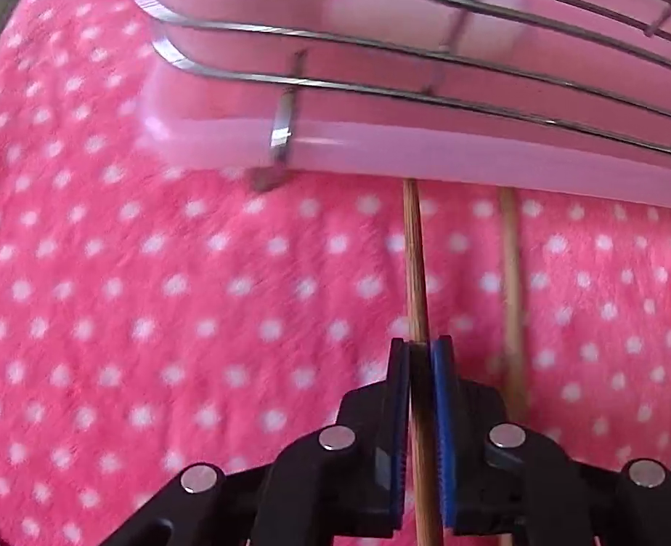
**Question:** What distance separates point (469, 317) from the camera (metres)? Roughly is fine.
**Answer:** Around 0.14 m

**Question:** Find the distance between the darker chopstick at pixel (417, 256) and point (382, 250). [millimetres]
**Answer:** Around 13 mm

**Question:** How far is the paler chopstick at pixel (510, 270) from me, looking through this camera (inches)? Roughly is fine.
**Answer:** Around 6 in

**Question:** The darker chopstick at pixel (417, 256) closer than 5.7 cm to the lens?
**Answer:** No

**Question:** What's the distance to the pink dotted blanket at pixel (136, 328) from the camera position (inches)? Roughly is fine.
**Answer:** Around 5 in

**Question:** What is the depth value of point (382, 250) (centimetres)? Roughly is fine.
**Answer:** Around 15 cm

